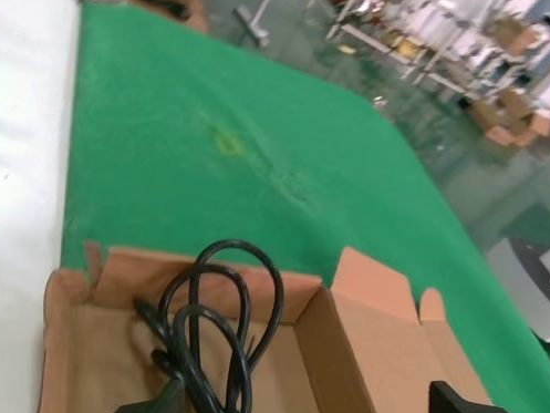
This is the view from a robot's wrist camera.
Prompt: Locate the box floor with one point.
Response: (96,364)

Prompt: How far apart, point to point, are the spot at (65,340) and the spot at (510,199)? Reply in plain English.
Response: ~3822mm

